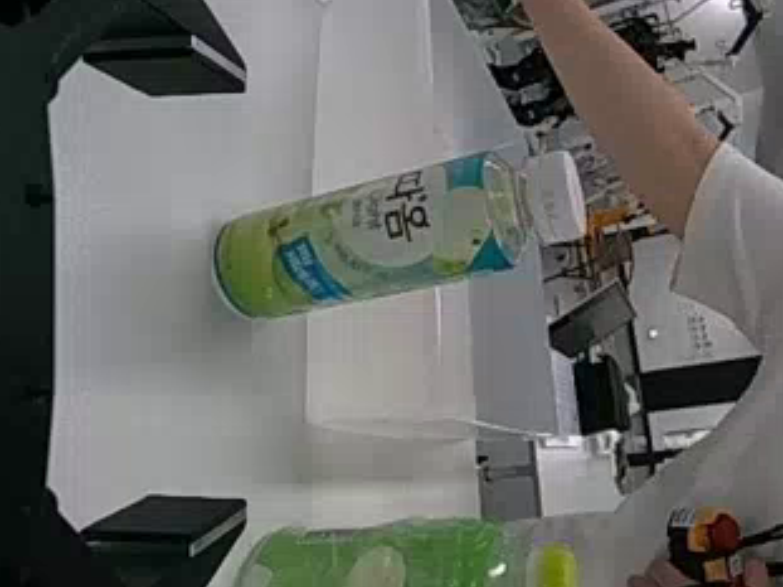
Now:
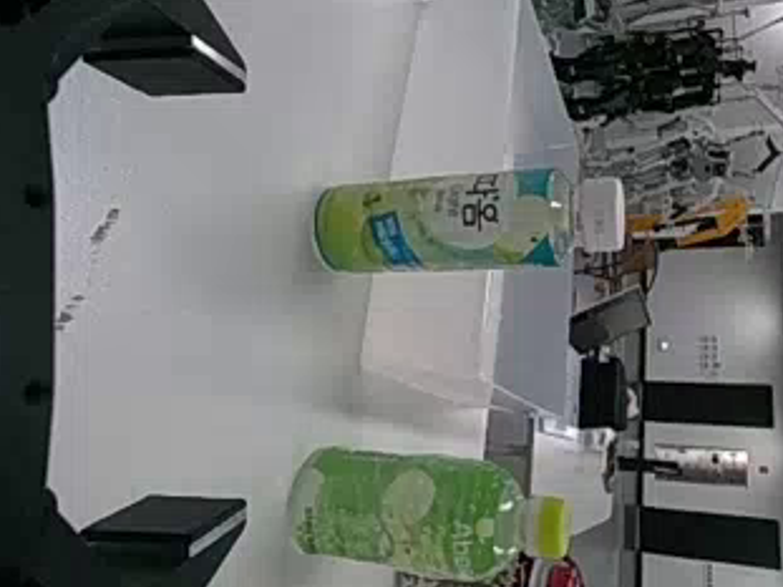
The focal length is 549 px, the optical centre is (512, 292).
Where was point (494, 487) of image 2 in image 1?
[479, 550]
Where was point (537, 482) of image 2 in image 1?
[547, 500]
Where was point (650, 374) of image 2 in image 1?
[645, 365]
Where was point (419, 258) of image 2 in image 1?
[345, 287]
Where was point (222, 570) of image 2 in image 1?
out of view
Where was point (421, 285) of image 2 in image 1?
[363, 318]
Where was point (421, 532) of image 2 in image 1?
out of view
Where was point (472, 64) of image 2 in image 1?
[385, 59]
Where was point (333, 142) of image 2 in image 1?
[228, 167]
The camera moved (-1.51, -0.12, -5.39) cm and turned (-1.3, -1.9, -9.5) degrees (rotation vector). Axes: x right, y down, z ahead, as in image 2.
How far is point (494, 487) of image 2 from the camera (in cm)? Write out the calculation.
Same point in image 1: (479, 550)
Lens distortion: small
With the camera's turn undone = (479, 550) rotated by (1.3, 1.9, 9.5) degrees = (457, 527)
Parallax in y = 527 - 487 = 40 px
Pixels from centre = 527 - 292 = 235 px
Depth = (focal length * move down - pixels from centre * move ahead) / parallax = (549 * (-0.12) - 235 * (-5.39)) / 40 = (-65.88 - (-1266.65)) / 40 = 1200.77 / 40 = 30.0 cm
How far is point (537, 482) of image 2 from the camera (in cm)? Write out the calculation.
Same point in image 1: (547, 500)
Lens distortion: small
With the camera's turn undone = (547, 500) rotated by (1.3, 1.9, 9.5) degrees = (531, 491)
Parallax in y = 491 - 482 = 9 px, too small to triangulate
Estimated depth: about 123.9 cm
